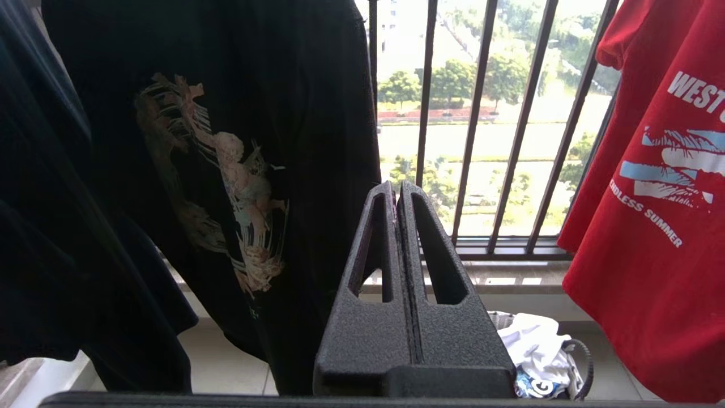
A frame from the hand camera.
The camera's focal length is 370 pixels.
Prompt: Depth-wise, which is further back, the point at (x=426, y=181) or the point at (x=553, y=355)? Tell me briefly.
Response: Probably the point at (x=426, y=181).

Prompt: distance the point at (x=553, y=355) and the point at (x=426, y=181)
Give it in cm. Tell me briefly.
Response: 57.5 cm

